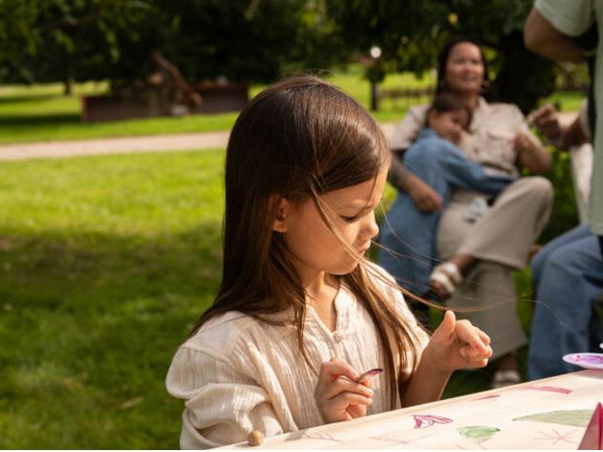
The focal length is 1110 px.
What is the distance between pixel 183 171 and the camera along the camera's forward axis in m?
12.5

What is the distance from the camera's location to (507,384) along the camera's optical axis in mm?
4527

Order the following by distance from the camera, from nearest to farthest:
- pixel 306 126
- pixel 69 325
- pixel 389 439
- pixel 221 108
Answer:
pixel 389 439 → pixel 306 126 → pixel 69 325 → pixel 221 108

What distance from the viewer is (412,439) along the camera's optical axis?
1.38 meters

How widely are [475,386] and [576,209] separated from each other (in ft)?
8.63

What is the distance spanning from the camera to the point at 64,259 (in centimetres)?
776

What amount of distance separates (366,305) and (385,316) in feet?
0.13

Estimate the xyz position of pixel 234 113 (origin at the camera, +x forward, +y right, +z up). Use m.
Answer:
(22.65, -1.37, 2.28)

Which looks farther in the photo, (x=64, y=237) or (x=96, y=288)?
(x=64, y=237)

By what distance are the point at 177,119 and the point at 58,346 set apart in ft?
52.8

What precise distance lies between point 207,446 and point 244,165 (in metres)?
0.45

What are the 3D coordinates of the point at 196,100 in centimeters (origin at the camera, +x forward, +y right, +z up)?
(2280, -215, 257)

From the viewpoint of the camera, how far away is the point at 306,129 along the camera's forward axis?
1780 mm

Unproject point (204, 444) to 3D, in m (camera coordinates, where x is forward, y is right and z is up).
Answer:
(1.78, -0.16, -0.35)

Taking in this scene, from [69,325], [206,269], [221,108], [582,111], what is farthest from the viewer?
[221,108]

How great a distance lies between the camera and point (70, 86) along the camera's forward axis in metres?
37.7

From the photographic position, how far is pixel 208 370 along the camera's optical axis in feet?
5.84

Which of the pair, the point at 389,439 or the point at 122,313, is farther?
the point at 122,313

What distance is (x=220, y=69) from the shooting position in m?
24.5

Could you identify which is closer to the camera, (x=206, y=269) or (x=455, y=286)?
(x=455, y=286)

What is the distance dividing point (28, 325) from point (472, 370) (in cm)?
247

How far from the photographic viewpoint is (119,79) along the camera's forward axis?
2400 centimetres

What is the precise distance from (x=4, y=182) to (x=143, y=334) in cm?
689
